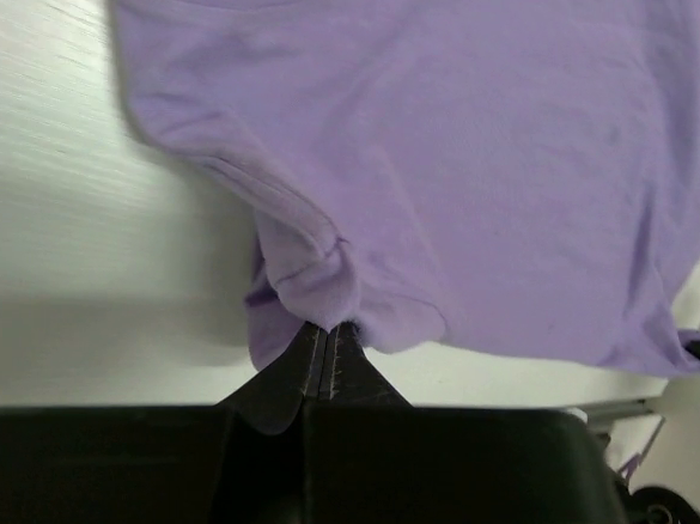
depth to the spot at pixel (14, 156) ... 0.154 m.
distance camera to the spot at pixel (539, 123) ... 0.293 m.
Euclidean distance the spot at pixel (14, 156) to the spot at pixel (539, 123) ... 0.272 m.
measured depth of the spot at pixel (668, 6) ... 0.316 m.
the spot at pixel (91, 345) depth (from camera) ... 0.192 m.
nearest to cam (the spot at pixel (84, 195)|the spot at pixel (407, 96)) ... The spot at pixel (84, 195).
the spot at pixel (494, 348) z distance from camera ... 0.366 m.
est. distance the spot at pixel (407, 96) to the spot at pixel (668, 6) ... 0.220 m.
